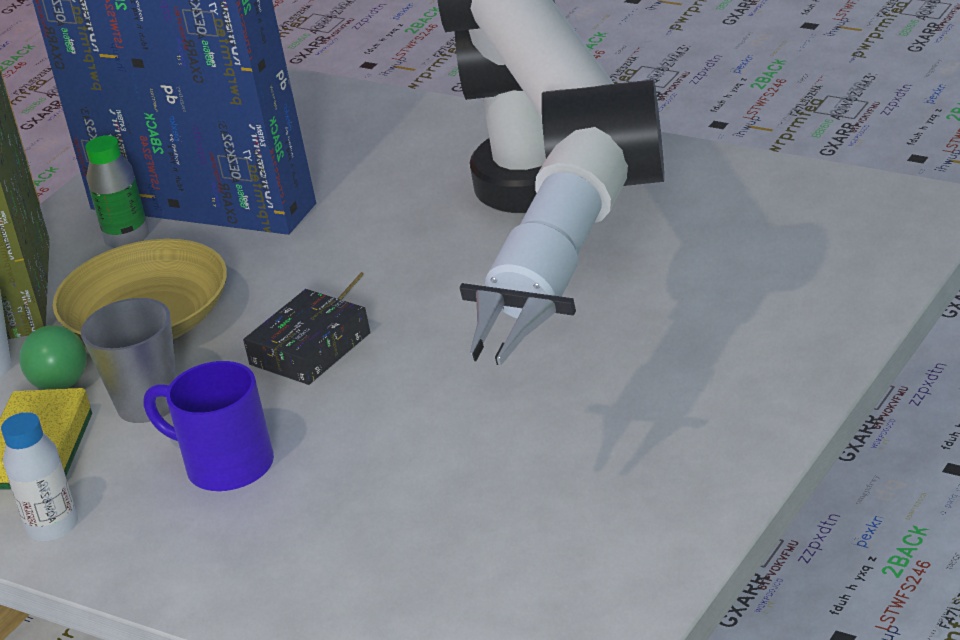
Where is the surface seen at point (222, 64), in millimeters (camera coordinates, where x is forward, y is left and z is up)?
(2155, 228, 227)

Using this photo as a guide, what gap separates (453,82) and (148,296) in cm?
186.6

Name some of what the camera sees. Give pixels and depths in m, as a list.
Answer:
- bottle (115, 193): 2.233 m
- bowl (145, 275): 2.195 m

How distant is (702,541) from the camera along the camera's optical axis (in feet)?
5.899

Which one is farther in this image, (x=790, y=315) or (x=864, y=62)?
(x=864, y=62)

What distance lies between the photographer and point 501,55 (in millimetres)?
2000

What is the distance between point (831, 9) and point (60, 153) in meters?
1.292

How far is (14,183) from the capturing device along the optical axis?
215.2 centimetres

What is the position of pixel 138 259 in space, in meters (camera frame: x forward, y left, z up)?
(2.198, 0.309, 0.055)

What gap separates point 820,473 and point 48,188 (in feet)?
7.434

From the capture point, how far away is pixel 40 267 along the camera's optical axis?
220.8 centimetres

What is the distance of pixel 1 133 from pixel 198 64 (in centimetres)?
18.4

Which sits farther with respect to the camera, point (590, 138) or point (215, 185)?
point (215, 185)

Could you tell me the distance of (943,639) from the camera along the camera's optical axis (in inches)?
108.12

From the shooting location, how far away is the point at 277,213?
87.85 inches

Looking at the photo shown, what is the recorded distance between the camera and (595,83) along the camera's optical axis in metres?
1.906

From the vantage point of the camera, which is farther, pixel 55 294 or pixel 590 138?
pixel 55 294

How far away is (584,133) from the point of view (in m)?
1.864
